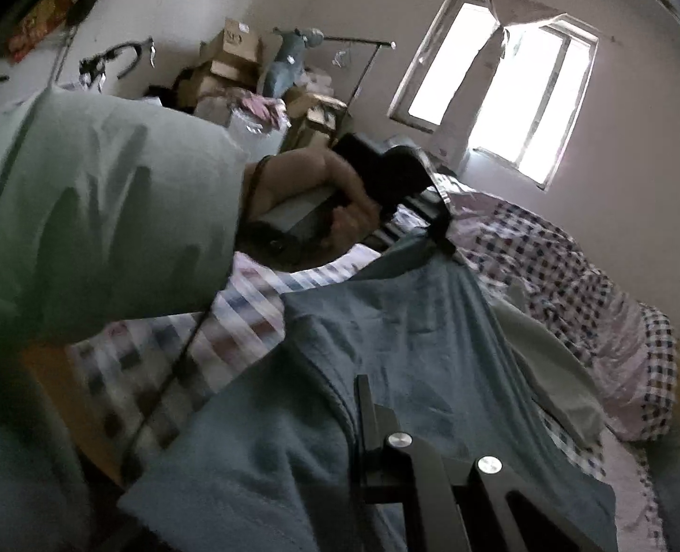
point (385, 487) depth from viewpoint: 6.4 cm.
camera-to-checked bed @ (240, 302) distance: 32.5 cm.
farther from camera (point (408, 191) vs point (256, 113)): Point (256, 113).
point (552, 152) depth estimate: 110.3 cm.
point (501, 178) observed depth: 121.8 cm.
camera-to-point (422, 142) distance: 141.2 cm.
